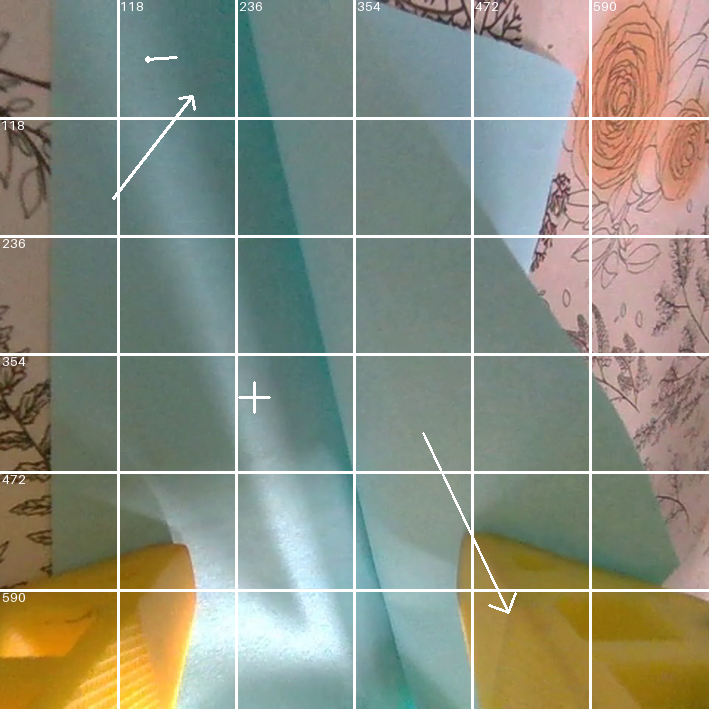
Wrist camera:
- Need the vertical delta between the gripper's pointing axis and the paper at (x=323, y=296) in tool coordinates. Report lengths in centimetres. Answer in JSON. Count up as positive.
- {"up_cm": 4.2}
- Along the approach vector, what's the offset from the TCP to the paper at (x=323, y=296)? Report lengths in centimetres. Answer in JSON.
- {"answer_cm": 1.3}
